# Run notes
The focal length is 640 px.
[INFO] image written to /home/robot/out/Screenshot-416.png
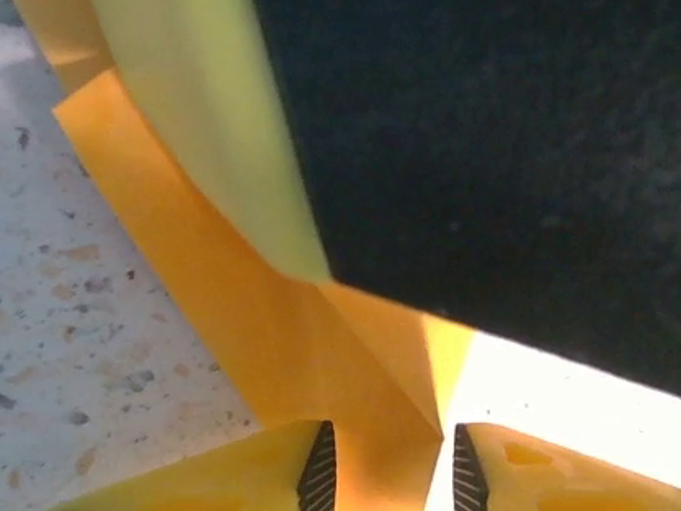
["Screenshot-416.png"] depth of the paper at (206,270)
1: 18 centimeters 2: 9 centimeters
2
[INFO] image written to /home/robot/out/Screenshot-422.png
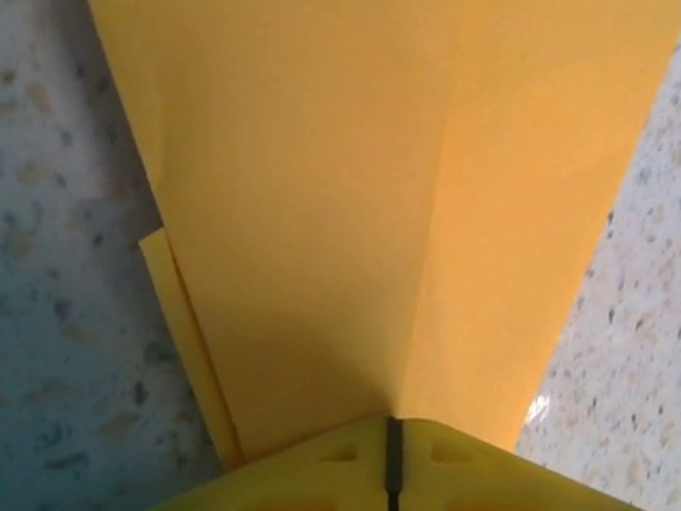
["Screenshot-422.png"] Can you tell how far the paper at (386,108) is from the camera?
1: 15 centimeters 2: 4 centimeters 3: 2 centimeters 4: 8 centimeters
4
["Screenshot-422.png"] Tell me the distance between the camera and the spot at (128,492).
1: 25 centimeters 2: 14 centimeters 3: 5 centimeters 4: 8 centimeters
4
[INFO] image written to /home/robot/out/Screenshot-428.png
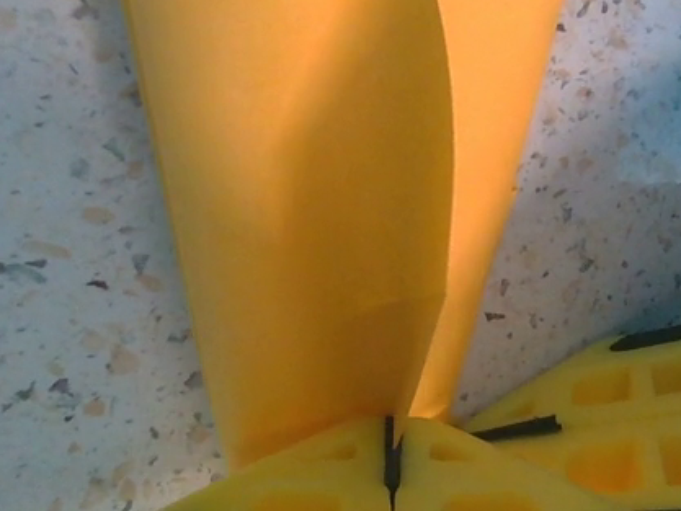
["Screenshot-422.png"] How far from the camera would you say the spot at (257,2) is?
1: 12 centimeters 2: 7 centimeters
2
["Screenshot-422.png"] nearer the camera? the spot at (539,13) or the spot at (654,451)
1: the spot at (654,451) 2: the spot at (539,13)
2
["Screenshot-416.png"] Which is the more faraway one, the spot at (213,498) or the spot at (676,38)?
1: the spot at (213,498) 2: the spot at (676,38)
1
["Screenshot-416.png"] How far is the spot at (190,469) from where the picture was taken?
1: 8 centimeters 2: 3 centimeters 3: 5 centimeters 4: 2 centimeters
1
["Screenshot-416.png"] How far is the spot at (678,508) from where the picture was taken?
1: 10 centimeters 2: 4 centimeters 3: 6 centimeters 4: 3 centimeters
3
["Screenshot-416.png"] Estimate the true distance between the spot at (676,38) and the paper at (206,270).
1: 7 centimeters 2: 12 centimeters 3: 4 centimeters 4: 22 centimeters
1
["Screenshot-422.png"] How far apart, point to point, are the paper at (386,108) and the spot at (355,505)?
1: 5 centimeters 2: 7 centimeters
1
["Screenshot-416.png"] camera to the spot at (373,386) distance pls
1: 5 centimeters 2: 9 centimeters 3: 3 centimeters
2
